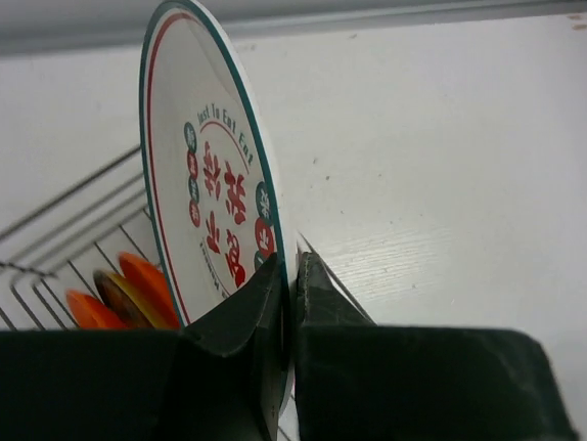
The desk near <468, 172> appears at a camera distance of 21.0 inches.
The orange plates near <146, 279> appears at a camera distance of 13.1 inches.
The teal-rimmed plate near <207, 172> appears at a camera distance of 8.3 inches.
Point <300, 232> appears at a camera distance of 18.8 inches.
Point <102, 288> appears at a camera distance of 13.7 inches.
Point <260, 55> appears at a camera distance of 20.5 inches.
